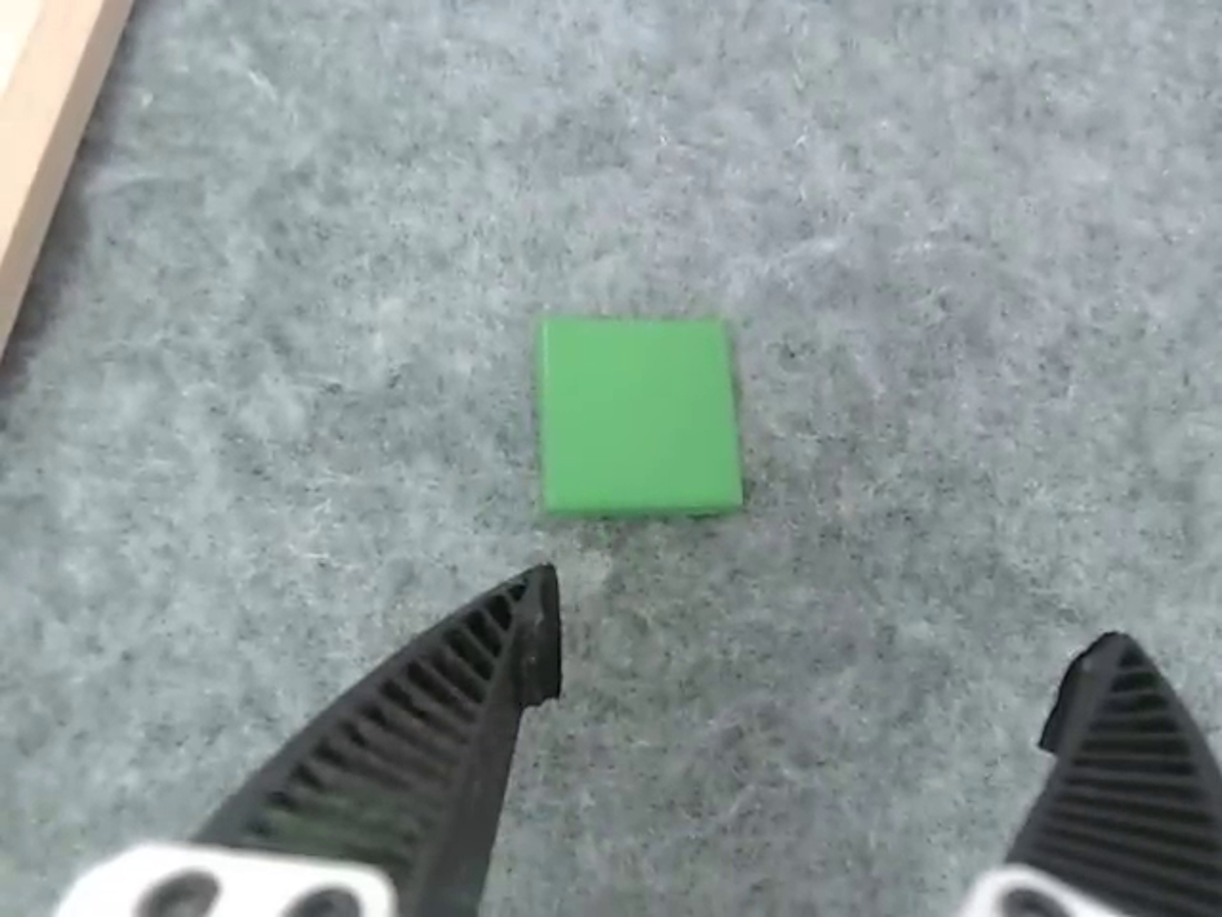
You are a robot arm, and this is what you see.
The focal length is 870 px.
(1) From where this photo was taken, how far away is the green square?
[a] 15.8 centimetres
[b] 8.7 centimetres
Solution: a
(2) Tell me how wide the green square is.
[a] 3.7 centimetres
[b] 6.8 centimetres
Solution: a
